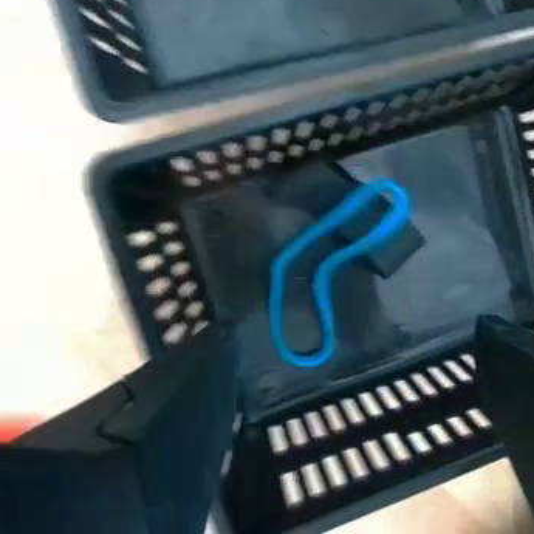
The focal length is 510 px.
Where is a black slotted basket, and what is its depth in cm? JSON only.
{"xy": [533, 116], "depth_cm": 18.1}
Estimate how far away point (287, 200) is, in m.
0.177
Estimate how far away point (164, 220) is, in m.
0.152
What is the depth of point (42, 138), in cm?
16.2
